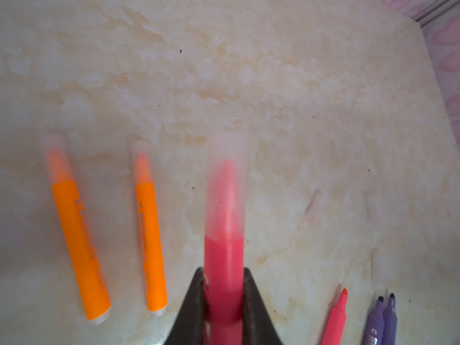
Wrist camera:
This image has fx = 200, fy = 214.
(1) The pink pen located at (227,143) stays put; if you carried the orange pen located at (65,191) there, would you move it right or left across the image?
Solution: Right.
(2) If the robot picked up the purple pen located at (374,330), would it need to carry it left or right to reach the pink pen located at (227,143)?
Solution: Left.
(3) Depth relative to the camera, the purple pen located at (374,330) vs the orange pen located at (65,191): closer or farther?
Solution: Farther.
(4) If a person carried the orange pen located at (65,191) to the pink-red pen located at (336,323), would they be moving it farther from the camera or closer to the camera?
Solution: Farther.
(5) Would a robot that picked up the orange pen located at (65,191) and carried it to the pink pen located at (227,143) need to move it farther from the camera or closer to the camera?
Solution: Farther.
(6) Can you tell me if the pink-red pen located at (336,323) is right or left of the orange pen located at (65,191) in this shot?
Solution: Right.
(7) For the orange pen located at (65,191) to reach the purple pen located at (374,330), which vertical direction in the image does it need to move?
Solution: Down.
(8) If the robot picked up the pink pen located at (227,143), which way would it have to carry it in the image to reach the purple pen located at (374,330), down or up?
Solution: Down.
